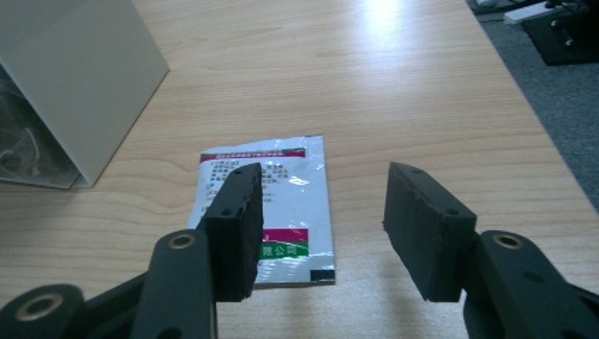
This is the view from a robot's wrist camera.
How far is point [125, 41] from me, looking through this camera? Approximately 21.5 cm.
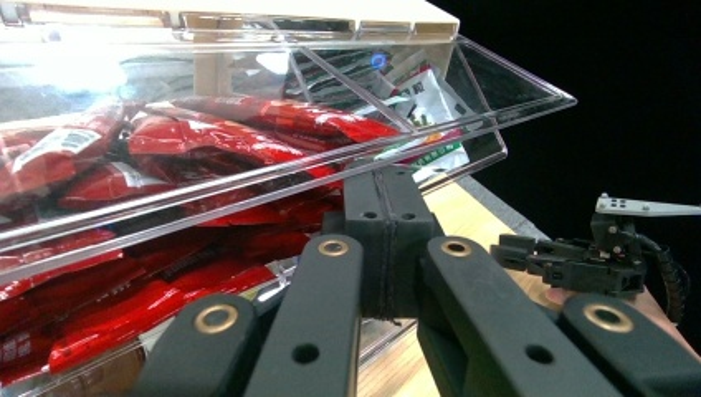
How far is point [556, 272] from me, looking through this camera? Approximately 35.6 cm.
